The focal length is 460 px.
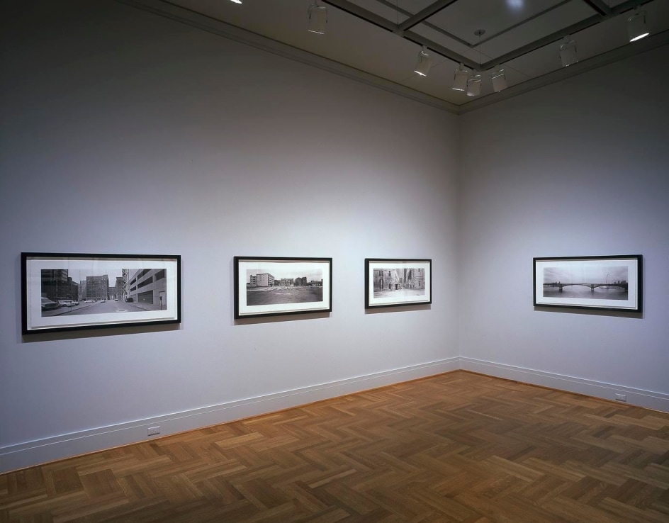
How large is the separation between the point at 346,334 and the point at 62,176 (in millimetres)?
3636

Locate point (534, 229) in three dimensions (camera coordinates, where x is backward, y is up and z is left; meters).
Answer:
(-6.54, 0.45, -2.84)

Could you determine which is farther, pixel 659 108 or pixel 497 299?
pixel 497 299

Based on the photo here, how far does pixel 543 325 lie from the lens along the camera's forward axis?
21.1 ft

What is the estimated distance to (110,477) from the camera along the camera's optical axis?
369 cm

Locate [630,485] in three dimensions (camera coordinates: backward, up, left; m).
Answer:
(-3.54, -1.72, -2.27)

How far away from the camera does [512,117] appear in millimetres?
6828

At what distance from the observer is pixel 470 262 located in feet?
24.2

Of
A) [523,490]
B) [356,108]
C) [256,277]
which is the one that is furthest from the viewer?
[356,108]

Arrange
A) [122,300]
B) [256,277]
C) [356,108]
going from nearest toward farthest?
[122,300], [256,277], [356,108]

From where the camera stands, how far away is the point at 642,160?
18.0ft

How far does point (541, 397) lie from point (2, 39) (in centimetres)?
679

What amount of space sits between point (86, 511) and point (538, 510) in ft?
10.3

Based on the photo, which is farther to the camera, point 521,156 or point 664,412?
point 521,156

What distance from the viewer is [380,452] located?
4176 millimetres

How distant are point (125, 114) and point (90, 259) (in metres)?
1.42

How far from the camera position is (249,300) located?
5145 mm

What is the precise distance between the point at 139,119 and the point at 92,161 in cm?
62

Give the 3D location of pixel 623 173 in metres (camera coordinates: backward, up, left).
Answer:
(-5.64, 1.07, -3.54)

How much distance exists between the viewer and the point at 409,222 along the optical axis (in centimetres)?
682

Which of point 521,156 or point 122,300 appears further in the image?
point 521,156

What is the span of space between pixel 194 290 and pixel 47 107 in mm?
2095

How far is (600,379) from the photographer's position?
19.1 ft
